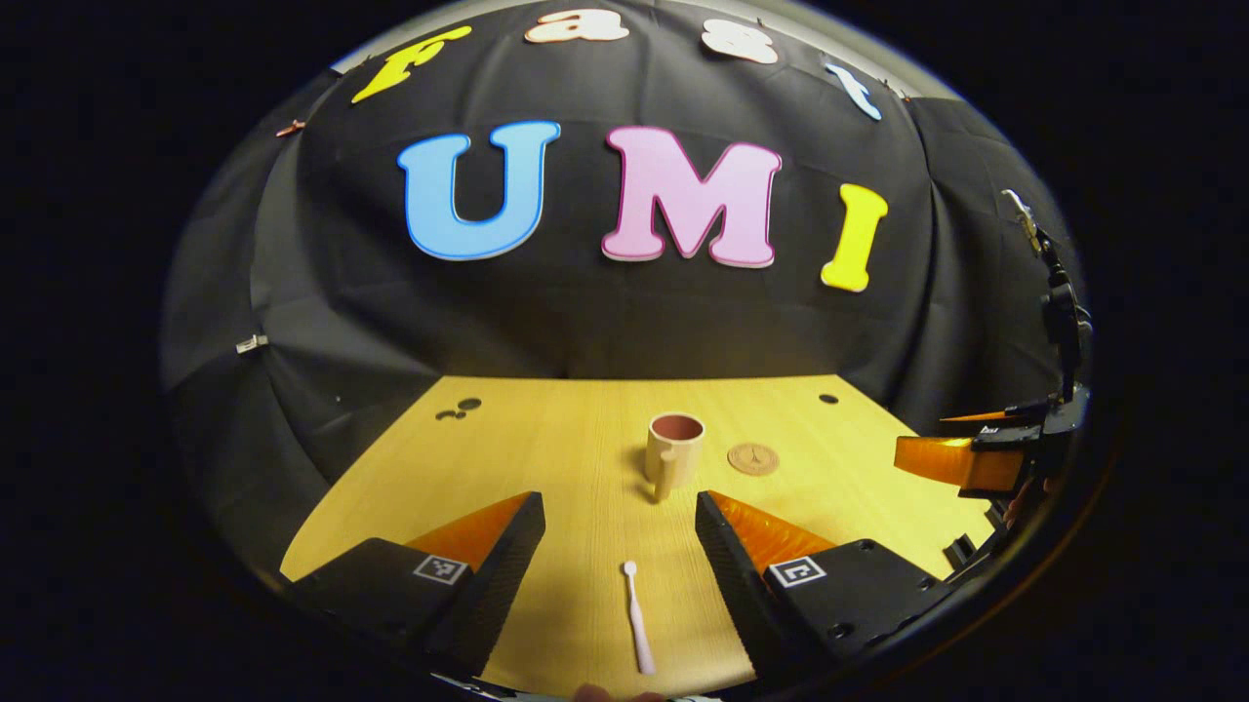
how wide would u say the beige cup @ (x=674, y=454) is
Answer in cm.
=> 6.6 centimetres.
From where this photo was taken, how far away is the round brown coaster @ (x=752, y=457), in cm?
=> 46.7 centimetres.
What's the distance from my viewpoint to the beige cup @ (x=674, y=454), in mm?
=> 353 millimetres.
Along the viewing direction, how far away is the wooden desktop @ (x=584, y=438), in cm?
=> 51.6 centimetres.
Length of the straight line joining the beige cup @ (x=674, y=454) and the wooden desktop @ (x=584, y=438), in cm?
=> 20.8 centimetres.
